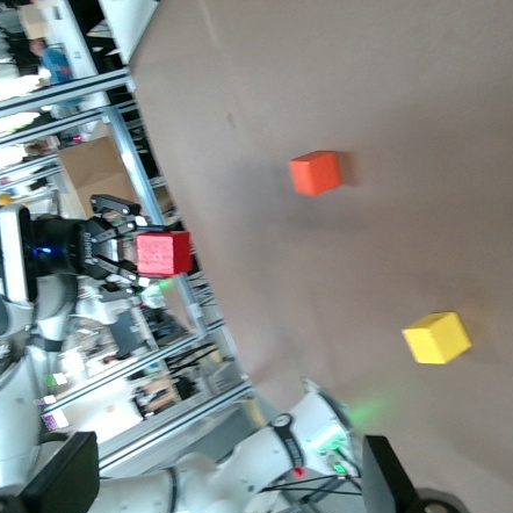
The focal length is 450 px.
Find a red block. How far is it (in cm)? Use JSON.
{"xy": [157, 264], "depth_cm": 49.2}
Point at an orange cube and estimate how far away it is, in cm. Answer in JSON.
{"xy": [316, 174], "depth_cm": 62.8}
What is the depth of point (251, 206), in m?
0.975
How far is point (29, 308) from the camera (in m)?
0.499
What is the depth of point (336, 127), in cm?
60.5
